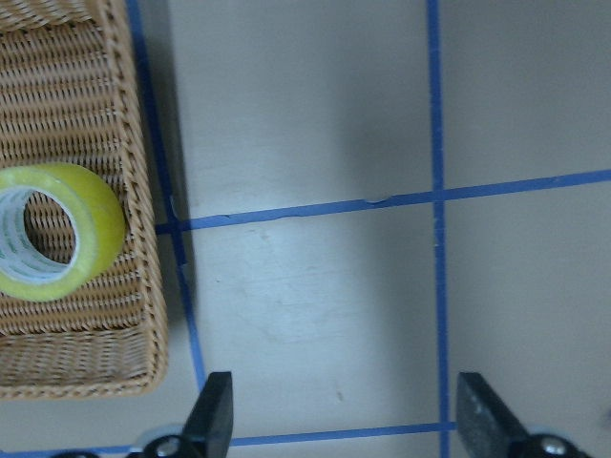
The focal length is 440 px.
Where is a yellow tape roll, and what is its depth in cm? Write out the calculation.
Location: (31, 277)
Endpoints: (62, 163), (62, 296)
Apparent size = 296 - 163 = 133 px
True size ≈ 11.0 cm
Distance = focal length · true size / apparent size = 440 · 11.0 / 133 = 36.4 cm
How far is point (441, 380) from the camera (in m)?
0.45
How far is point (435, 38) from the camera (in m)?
0.38
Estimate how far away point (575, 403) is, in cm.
44.4
